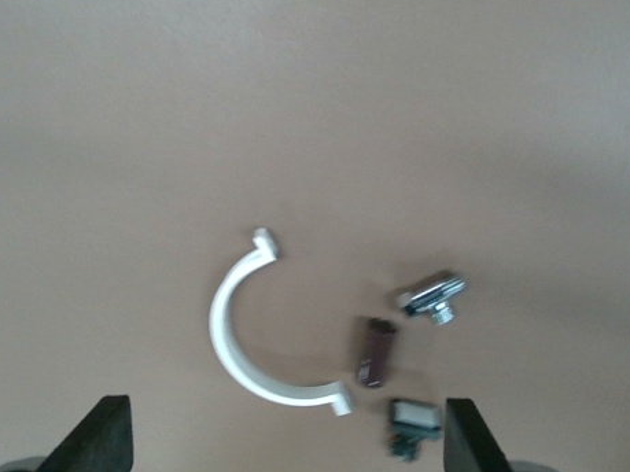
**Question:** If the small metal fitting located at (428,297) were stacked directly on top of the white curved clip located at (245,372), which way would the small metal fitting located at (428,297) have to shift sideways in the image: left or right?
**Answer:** Left

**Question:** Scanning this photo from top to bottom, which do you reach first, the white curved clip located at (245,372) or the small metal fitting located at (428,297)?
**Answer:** The small metal fitting

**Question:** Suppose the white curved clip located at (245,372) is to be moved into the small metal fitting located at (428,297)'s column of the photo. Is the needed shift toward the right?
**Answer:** Yes

